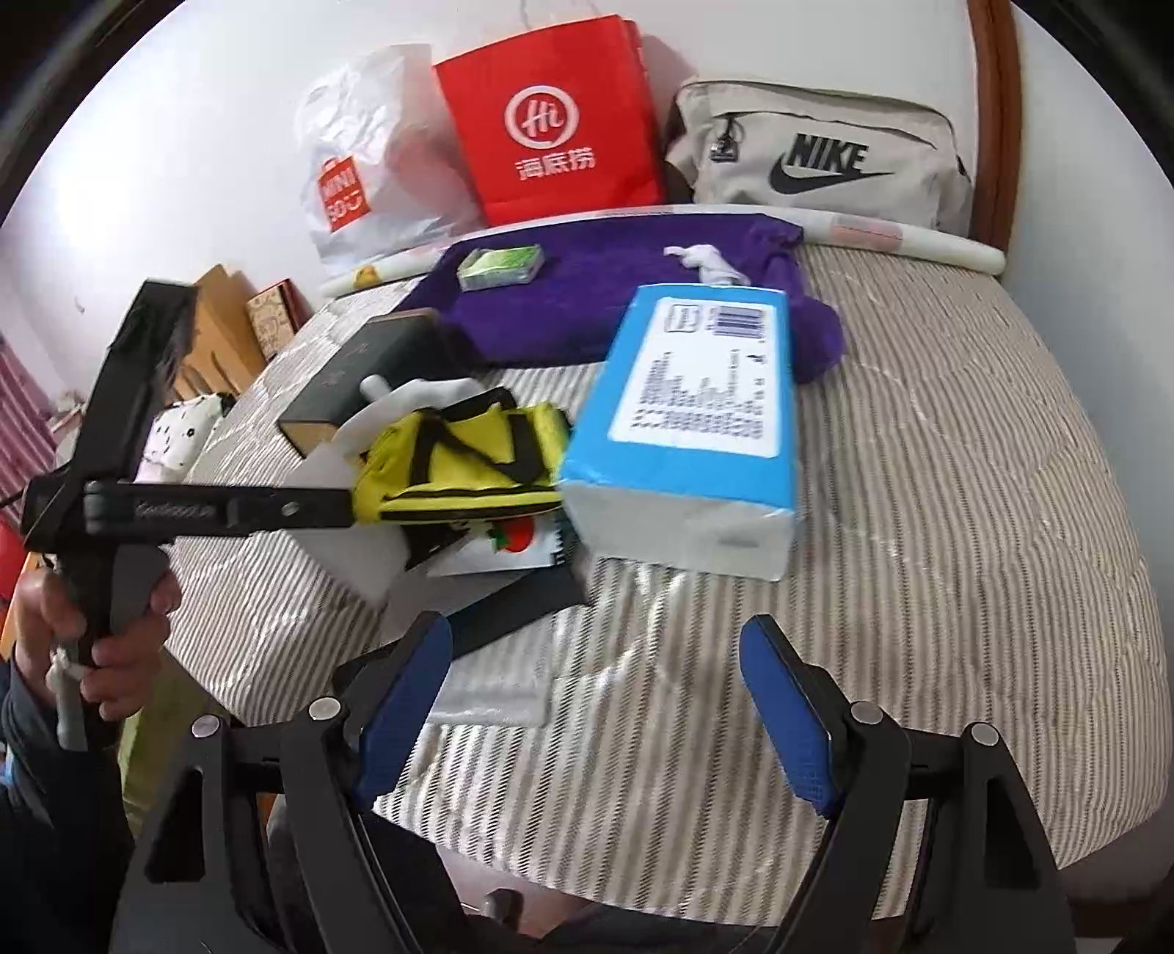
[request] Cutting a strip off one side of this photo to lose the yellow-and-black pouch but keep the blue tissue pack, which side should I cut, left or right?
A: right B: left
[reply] B
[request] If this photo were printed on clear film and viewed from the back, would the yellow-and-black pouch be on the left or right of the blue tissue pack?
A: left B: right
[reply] B
